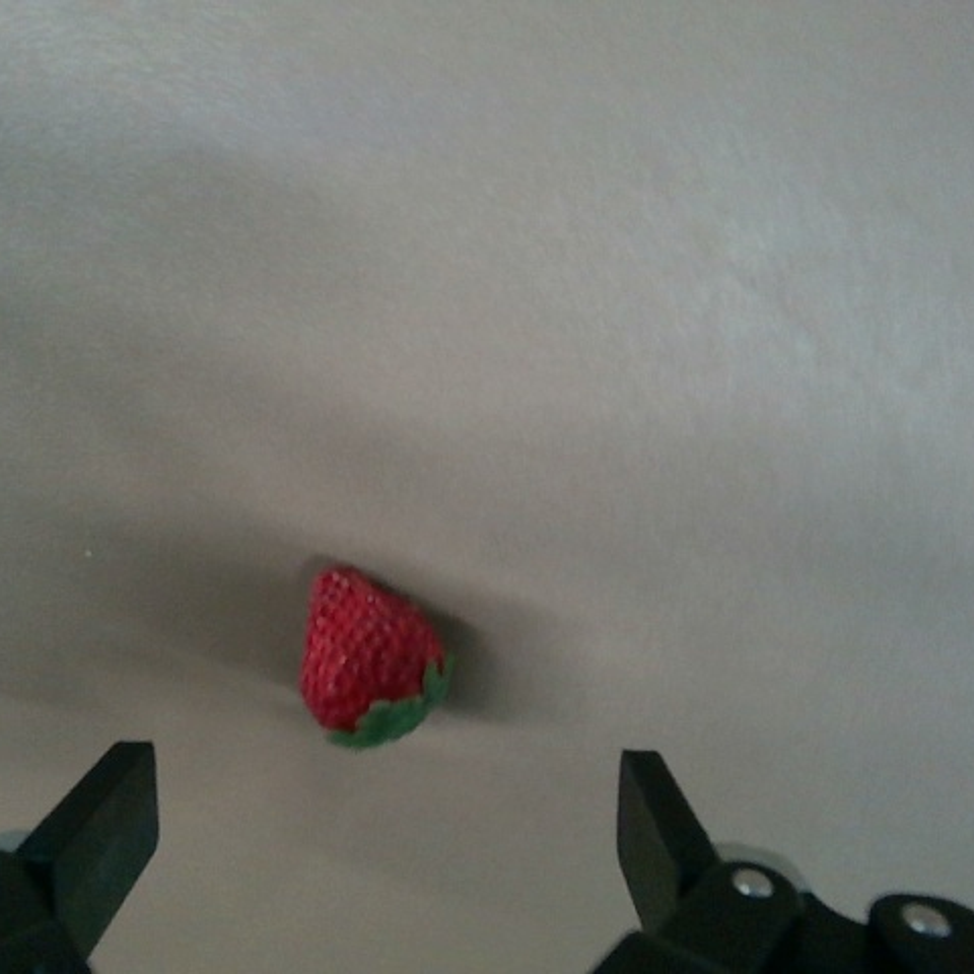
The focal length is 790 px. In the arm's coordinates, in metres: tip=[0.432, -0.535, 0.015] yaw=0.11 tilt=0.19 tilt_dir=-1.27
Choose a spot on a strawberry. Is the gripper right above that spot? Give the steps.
Strawberry: at (376, 668)
Spot straight below the gripper: (391, 730)
Offset right in the picture ≈ -0.002 m
Offset up in the picture ≈ 0.031 m
Picture right, in the arm's axes = (cos(yaw), sin(yaw)) = (cos(0.11), sin(0.11)) = (0.994, 0.110)
Picture up, in the arm's axes = (-sin(yaw), cos(yaw)) = (-0.110, 0.994)
Move = offset right · picture right + offset up · picture up = -0.002 · (0.994, 0.110) + 0.031 · (-0.110, 0.994) = (-0.005, 0.031) m
Goal = tip + move = (0.432, -0.535) + (-0.005, 0.031) = (0.427, -0.504) m
Length of the move = √((-0.005)² + 0.031²) = 0.031 m
Lined up (within 0.02 m)? 0.031 ≥ 0.02, so no
